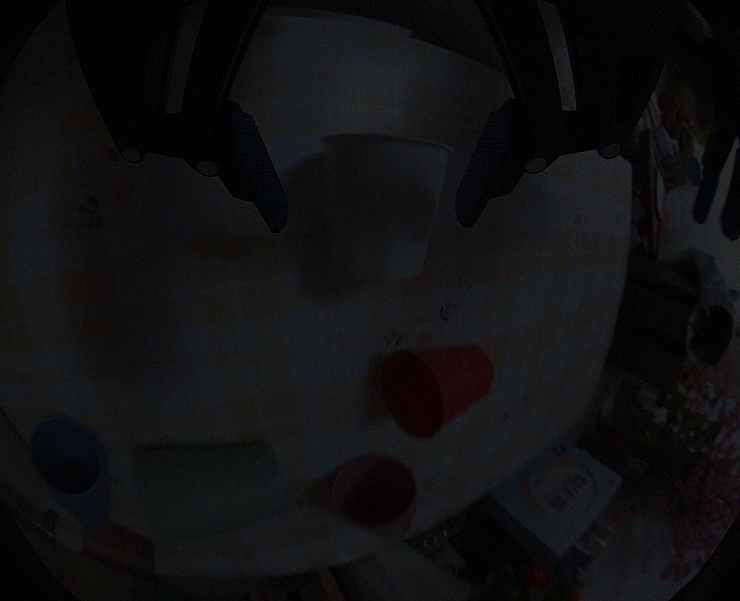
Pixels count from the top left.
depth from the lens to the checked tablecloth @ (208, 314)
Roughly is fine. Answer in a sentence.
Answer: It's roughly 145 millimeters from the lens.
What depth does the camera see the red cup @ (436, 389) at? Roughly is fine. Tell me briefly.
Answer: Roughly 162 millimeters.
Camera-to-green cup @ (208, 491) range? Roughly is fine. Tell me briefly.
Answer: 120 millimeters from the camera.
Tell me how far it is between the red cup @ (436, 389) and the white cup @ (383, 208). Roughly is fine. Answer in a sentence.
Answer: The distance is about 108 millimeters.
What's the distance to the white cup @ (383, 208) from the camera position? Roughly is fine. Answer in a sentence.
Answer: The camera is 122 millimeters from the white cup @ (383, 208).
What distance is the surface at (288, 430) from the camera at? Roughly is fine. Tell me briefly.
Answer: Looks like 188 millimeters.
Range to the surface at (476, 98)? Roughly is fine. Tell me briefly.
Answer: Depth: 176 millimeters.
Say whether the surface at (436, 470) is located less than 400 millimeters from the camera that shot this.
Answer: Yes.
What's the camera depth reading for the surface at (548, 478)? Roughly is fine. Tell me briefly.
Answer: Maybe 444 millimeters.
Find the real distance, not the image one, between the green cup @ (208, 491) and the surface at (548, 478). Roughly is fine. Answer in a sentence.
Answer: I get 646 millimeters.
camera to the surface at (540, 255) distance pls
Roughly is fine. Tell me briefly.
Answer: Estimated at 253 millimeters.
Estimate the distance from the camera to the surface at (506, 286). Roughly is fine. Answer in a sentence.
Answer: The camera is 240 millimeters from the surface at (506, 286).
